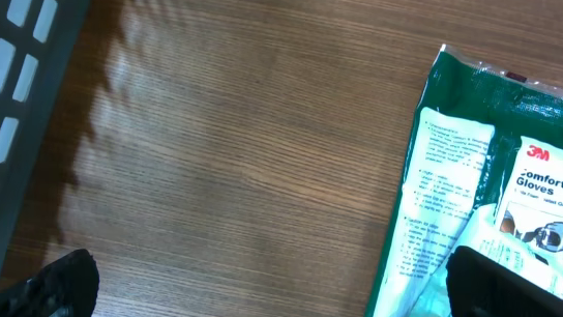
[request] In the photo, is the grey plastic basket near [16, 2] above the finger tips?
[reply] Yes.
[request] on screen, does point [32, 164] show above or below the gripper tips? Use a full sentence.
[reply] In the photo, point [32, 164] is above the gripper tips.
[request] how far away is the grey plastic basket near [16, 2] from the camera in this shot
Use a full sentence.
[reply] The camera depth at the grey plastic basket near [16, 2] is 16.6 cm.
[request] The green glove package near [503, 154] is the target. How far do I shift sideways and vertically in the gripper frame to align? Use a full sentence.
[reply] To center the green glove package near [503, 154] on the tool axis, the gripper moves 16.2 cm right and 3.4 cm down.
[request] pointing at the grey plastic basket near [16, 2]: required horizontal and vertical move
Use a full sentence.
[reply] The planar move that aligns the end effector with the grey plastic basket near [16, 2] is 12.7 cm left and 6.5 cm up.
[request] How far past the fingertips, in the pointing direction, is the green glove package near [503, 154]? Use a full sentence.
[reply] Only counting the approach direction, the green glove package near [503, 154] is forward of the fingertip plane by 13.7 cm.
